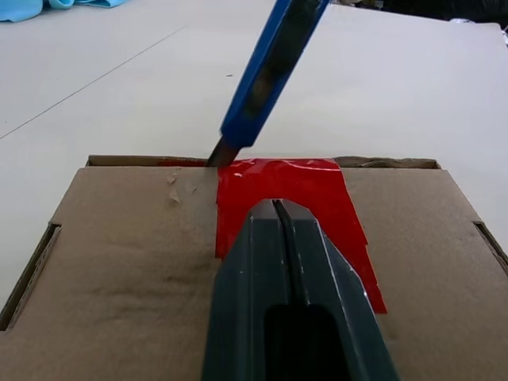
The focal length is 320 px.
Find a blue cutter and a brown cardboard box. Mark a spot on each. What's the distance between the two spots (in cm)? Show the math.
Blue cutter: at (294, 19), depth ~ 9.1 cm
Brown cardboard box: at (108, 303), depth ~ 8.5 cm
Gap in the image plane ~ 9.6 cm
Depth gap = 9.1 - 8.5 = 0.6 cm
Total distance = sqrt(gap in the image plane**2 + depth gap**2) = sqrt(9.6**2 + 0.6**2) = 9.6 cm
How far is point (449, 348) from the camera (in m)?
0.08
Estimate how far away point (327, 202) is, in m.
0.11
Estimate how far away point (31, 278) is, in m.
0.09
